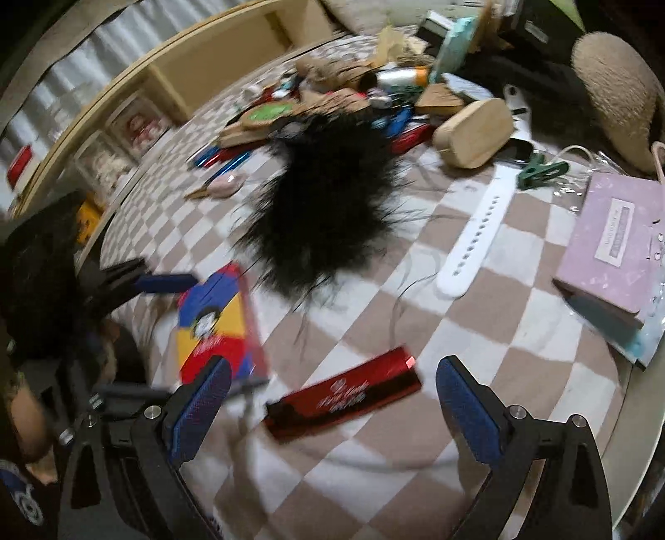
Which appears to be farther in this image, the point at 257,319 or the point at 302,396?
the point at 257,319

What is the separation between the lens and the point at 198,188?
1.050 ft

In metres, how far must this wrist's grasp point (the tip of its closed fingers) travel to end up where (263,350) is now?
0.05

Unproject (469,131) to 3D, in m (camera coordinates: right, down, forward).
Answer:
(0.101, -0.116, 0.147)

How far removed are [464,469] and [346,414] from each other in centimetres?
6.2

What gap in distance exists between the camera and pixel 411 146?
0.678 ft

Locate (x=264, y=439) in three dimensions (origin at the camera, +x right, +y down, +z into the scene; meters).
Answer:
(-0.038, 0.083, 0.117)

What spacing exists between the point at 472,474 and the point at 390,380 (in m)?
0.06

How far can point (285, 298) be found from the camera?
0.16 m

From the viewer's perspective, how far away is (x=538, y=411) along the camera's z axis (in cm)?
7.9

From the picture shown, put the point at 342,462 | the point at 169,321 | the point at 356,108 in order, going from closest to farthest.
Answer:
the point at 342,462 < the point at 169,321 < the point at 356,108

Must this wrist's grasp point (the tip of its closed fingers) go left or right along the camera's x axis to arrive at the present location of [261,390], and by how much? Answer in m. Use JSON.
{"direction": "left", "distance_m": 0.043}

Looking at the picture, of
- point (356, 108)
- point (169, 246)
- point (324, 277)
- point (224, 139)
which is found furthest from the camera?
point (224, 139)

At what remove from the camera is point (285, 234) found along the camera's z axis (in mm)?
170

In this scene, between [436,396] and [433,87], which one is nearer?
[436,396]

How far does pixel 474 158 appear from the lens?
157 mm

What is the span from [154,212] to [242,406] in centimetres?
36.9

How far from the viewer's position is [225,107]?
51.7cm

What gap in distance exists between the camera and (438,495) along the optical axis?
7.7 cm

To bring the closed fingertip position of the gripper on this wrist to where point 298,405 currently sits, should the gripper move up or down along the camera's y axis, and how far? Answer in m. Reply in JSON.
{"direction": "down", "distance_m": 0.022}

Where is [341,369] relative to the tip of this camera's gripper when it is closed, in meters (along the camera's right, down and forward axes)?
(0.002, 0.006, -0.003)

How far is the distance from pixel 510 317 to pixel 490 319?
0.038ft

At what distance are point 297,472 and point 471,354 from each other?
104 millimetres

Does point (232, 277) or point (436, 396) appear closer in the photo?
point (436, 396)

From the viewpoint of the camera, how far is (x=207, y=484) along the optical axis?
11.0 centimetres

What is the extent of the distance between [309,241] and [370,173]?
0.07 meters

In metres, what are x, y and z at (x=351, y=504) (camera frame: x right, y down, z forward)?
(0.008, 0.102, 0.087)
